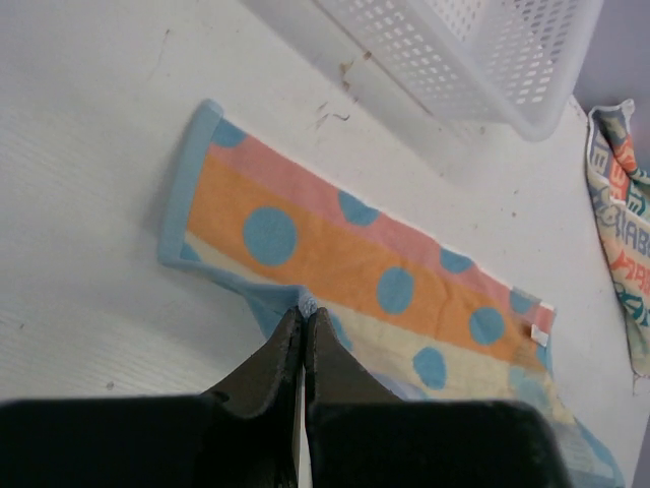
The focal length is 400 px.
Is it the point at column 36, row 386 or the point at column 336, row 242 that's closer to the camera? The point at column 36, row 386
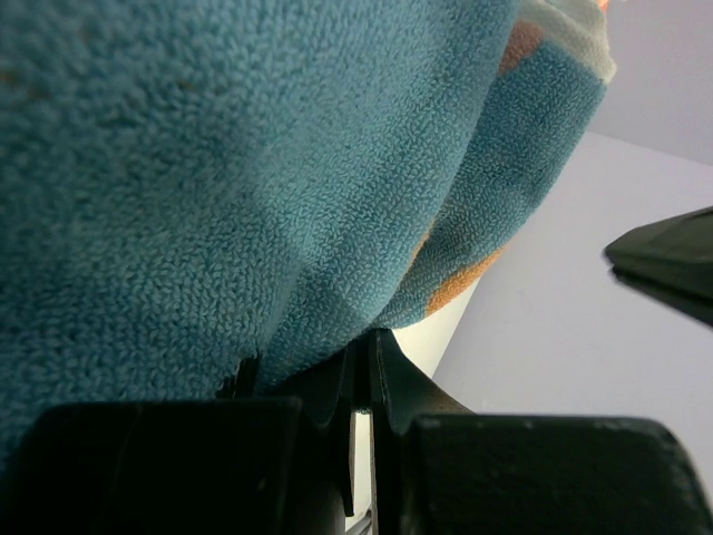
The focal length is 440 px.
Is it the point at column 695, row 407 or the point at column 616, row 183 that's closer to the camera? The point at column 695, row 407
